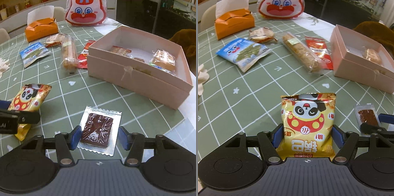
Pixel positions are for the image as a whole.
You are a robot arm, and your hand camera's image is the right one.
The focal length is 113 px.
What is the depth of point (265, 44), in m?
0.28
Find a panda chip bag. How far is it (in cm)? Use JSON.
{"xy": [307, 120], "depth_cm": 13.8}
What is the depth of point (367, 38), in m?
0.33
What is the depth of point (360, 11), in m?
1.31
